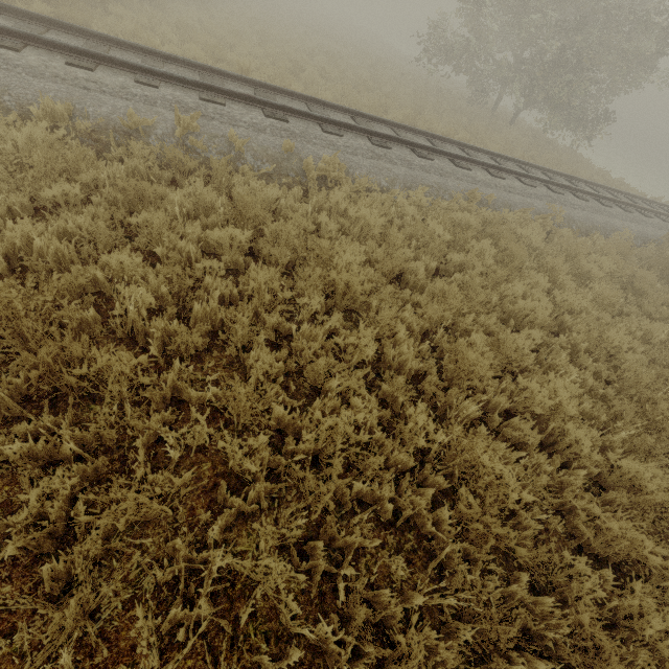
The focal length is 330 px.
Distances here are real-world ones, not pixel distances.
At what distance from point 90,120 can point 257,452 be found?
627cm

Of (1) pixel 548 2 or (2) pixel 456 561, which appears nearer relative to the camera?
(2) pixel 456 561

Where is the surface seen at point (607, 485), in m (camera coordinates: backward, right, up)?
(-4.07, 3.33, -1.84)

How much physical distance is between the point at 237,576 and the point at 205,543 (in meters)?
0.34

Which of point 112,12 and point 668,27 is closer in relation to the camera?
point 112,12

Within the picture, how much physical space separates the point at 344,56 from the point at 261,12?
6746 mm

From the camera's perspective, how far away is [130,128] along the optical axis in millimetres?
5750

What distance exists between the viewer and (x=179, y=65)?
7.96 meters

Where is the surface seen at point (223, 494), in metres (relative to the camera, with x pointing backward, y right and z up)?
(-2.66, -0.88, -1.27)

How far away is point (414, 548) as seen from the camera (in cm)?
298

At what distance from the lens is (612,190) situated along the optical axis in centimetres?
1469

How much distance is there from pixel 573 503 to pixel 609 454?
90 cm

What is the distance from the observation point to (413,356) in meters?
4.09

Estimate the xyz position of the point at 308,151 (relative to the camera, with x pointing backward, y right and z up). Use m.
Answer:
(-7.36, -0.56, 4.03)

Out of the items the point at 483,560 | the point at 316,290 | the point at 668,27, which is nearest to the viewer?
the point at 483,560

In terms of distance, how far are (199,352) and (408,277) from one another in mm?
3567

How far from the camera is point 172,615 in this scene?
2039 mm

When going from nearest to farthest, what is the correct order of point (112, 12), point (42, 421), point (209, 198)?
point (42, 421), point (209, 198), point (112, 12)

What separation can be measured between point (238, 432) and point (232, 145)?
5.76 metres

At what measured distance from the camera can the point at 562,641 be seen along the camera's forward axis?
2.78 metres

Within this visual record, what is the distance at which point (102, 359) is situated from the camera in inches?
106
